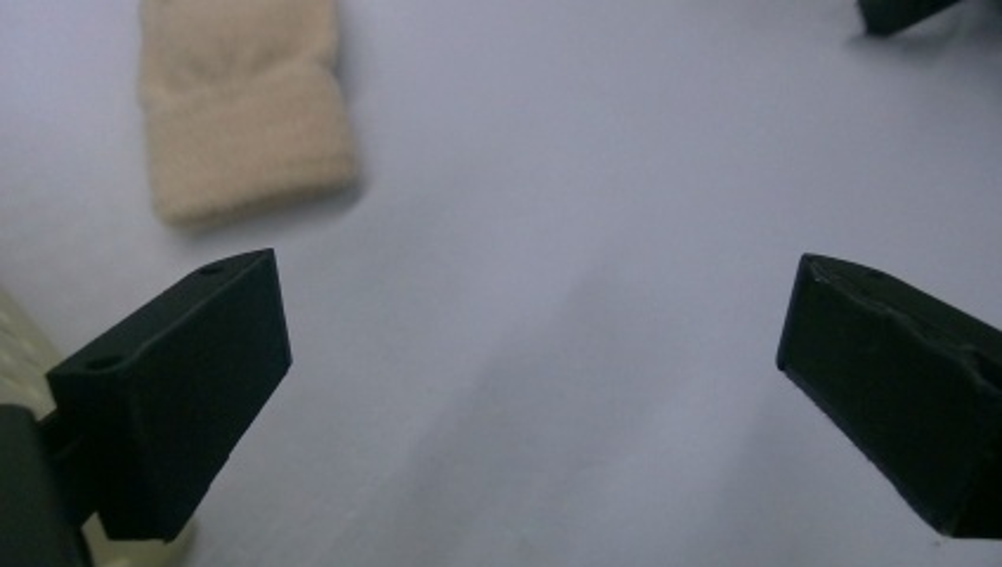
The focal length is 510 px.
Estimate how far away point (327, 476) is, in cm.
14.9
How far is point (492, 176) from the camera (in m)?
0.199
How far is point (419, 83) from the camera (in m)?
0.223
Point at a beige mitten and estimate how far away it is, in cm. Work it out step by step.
Location: (249, 135)
Edges: (147, 116), (339, 91)
Span in the image = √((339 - 147)² + (116 - 91)²) = 194 px
Actual span ≈ 7.1 cm
Depth = focal length × actual span / span in the image = 510 × 7.1 / 194 = 18.7 cm
